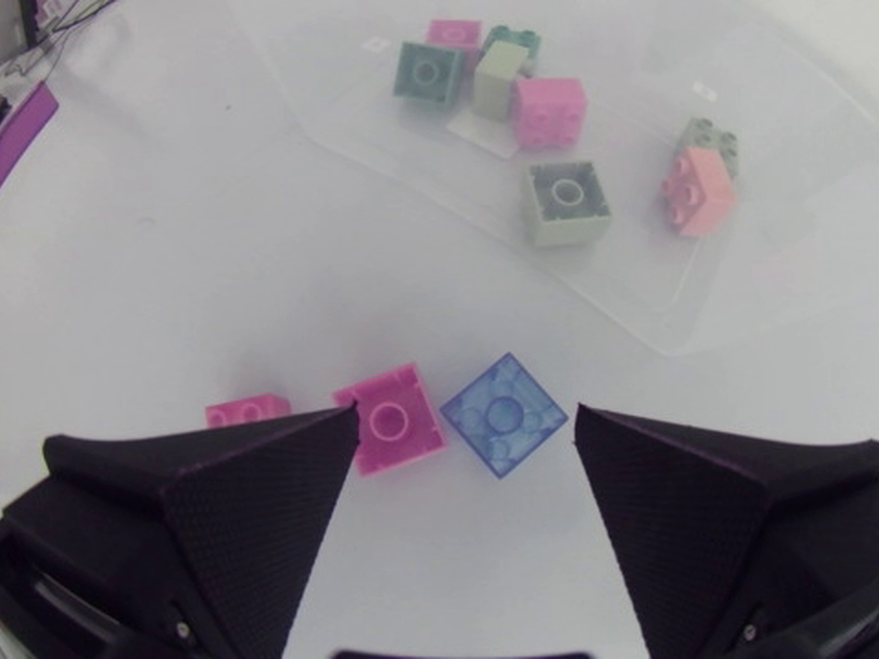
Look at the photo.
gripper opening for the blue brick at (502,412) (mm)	30
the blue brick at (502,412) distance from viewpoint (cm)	13.7
